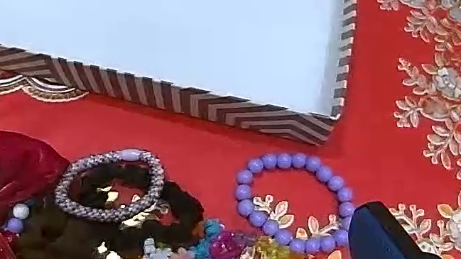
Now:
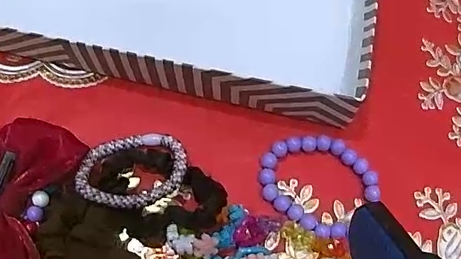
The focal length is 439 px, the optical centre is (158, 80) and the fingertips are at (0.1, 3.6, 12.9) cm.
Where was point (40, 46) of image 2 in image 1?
[22, 60]
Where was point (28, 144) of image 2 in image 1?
[9, 157]
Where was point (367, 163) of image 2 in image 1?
[341, 180]
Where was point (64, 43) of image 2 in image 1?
[46, 58]
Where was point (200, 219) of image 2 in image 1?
[177, 233]
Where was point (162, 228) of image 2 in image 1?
[139, 241]
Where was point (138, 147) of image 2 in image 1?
[117, 162]
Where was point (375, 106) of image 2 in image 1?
[350, 124]
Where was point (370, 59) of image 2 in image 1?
[346, 79]
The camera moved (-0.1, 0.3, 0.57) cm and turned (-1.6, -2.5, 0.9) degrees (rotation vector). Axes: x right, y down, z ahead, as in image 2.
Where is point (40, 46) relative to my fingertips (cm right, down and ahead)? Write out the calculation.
In image 1: (22, 60)
Lens distortion: small
Without the rotation = (22, 60) rotated by (1.6, 2.5, -0.9) degrees = (42, 50)
Disparity in y = 50 − 46 = 4 px, too small to triangulate
Estimated depth ≈ 27.8 cm
Right of the camera ≈ -7.7 cm
Down from the camera ≈ -2.3 cm
From the fingertips = (right, down, depth) − fingertips = (-7.7, -2.3, 27.8) − (0.1, 3.6, 12.9) = (-7.8, -5.9, 14.9) cm
Between the fingers? no
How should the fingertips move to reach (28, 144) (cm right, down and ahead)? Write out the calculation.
In image 1: (9, 157)
Lens distortion: small
Without the rotation = (9, 157) rotated by (1.6, 2.5, -0.9) degrees = (32, 146)
Disparity in x = 32 − 28 = 4 px, too small to triangulate
Estimated depth ≈ 23.5 cm
Right of the camera ≈ -7.2 cm
Down from the camera ≈ 3.5 cm
From the fingertips = (right, down, depth) − fingertips = (-7.2, 3.5, 23.5) − (0.1, 3.6, 12.9) = (-7.3, -0.1, 10.6) cm
Between the fingers? no
